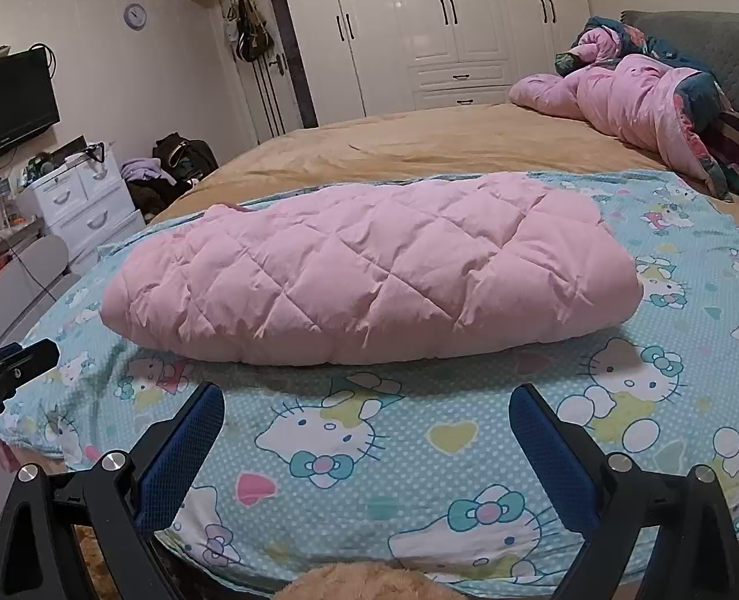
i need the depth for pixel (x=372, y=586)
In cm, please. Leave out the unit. 14.3
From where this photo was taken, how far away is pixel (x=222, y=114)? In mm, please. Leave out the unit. 2892
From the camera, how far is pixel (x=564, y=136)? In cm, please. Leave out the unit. 89.6
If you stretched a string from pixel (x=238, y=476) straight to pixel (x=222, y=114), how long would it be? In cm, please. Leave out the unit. 354.3
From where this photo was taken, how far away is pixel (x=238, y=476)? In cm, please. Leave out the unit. 24.7
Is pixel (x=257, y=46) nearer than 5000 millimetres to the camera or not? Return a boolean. true
